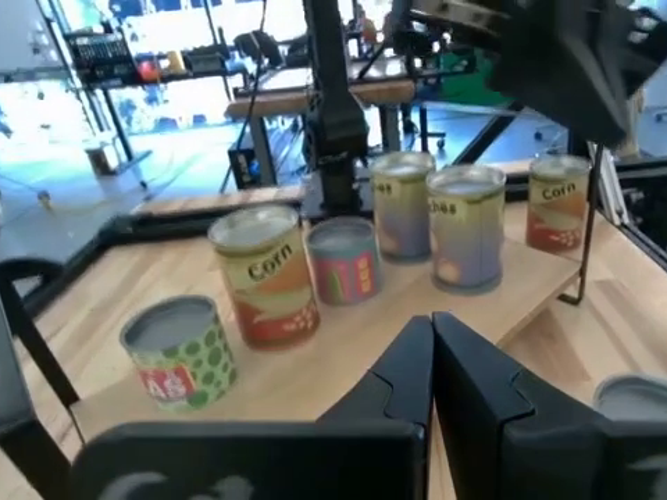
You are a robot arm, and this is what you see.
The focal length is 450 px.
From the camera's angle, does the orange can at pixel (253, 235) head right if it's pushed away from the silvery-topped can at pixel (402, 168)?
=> no
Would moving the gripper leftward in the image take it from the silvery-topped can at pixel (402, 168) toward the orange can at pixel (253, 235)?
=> yes
